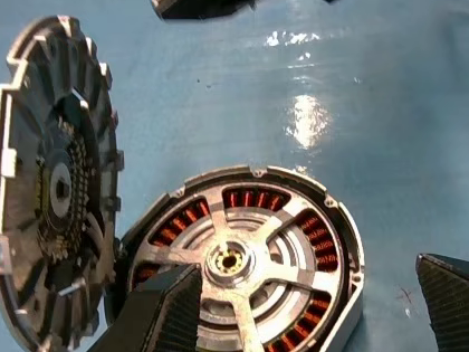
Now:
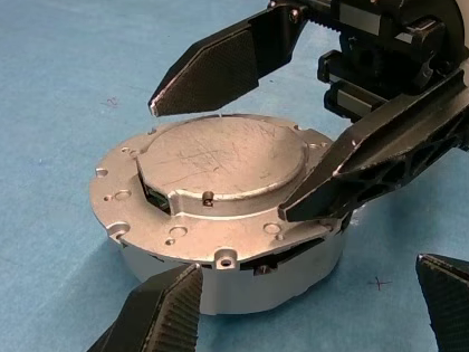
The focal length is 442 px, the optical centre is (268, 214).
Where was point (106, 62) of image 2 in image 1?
hidden
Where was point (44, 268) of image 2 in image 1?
out of view
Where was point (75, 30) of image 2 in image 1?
hidden
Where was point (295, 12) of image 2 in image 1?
moved
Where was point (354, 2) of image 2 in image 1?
moved
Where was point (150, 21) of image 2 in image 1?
hidden
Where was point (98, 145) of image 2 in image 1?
hidden
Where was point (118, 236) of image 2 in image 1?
out of view
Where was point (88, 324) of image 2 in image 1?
out of view
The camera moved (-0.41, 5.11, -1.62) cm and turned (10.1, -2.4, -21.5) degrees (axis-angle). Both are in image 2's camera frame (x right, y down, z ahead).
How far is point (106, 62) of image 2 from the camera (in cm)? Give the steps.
Match in image 1: hidden, so can't triangulate
Depth ≈ 28.1 cm
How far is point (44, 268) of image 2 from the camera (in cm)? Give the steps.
Match in image 1: out of view, so can't triangulate
Depth ≈ 16.5 cm
